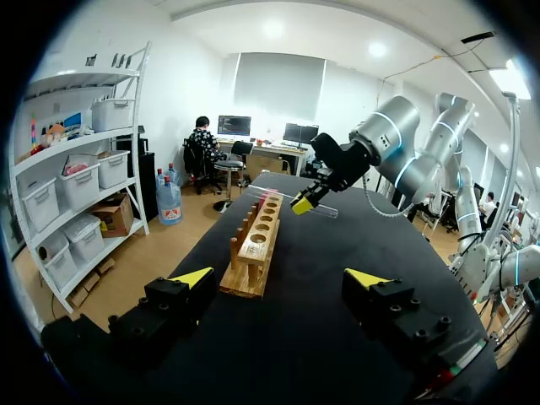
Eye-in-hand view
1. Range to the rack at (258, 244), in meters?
0.239 meters
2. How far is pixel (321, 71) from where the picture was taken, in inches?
89.1 inches
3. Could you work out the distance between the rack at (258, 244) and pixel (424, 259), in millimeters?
486 millimeters
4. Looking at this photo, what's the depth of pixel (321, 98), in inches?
97.3 inches
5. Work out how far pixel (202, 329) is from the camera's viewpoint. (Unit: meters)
0.177 meters
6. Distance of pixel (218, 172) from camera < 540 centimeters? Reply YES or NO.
YES
